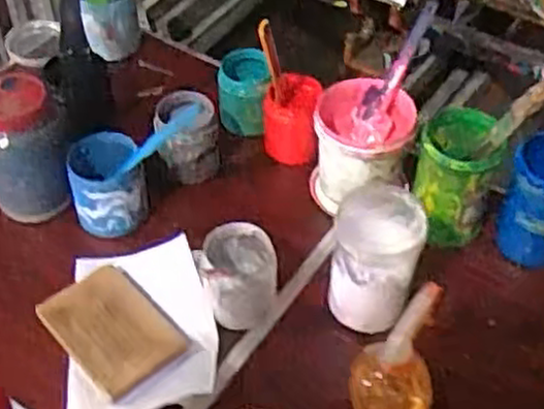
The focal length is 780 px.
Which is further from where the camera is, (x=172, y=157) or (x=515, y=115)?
(x=172, y=157)

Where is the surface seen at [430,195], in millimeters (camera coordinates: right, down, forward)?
(191, -11, 935)

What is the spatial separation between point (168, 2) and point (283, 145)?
0.564 metres

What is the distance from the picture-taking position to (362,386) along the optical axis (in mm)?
818

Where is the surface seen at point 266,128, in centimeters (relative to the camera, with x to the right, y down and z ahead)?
(-0.7, -10.2, 105.4)

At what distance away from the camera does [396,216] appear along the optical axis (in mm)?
849

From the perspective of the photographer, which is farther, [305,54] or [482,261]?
[305,54]

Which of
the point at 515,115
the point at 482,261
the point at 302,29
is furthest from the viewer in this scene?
the point at 302,29

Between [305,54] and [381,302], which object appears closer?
[381,302]

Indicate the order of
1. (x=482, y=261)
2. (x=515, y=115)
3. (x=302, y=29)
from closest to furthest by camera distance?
(x=515, y=115), (x=482, y=261), (x=302, y=29)

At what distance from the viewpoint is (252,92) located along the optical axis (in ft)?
3.405

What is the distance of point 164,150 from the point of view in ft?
3.186

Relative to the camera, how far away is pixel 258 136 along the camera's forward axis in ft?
3.602

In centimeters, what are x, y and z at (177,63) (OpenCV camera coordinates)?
(-14.1, -21.0, 116.9)

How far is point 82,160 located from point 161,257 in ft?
0.516

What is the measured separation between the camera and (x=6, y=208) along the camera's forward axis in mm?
980

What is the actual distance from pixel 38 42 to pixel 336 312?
2.043 feet

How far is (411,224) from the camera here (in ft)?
2.761

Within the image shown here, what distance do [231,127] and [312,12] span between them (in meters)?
0.381

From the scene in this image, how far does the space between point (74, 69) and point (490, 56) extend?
643mm

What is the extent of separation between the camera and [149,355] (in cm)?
88.0

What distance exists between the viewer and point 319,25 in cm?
139.8

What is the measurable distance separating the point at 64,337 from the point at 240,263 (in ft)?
0.685
